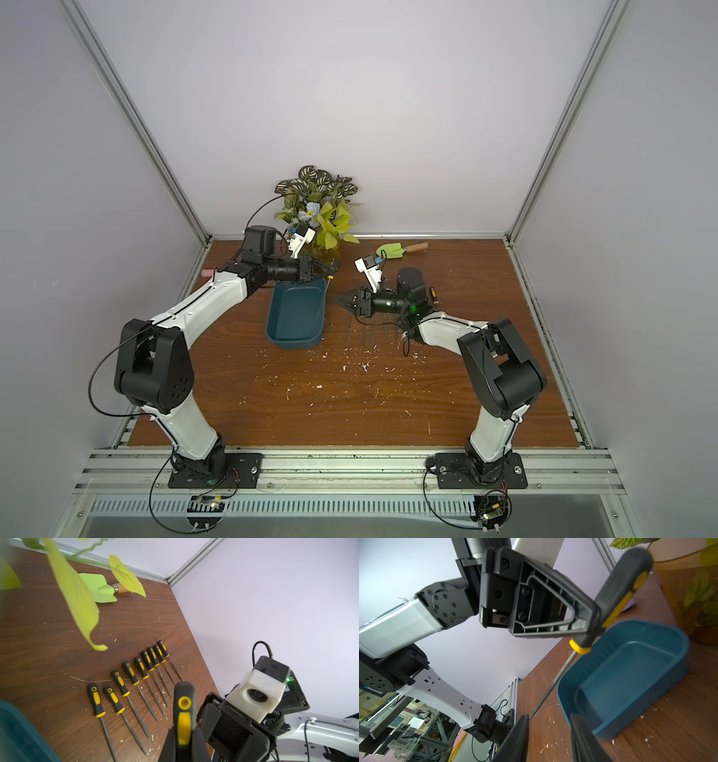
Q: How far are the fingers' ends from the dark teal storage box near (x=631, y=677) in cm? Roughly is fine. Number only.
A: 26
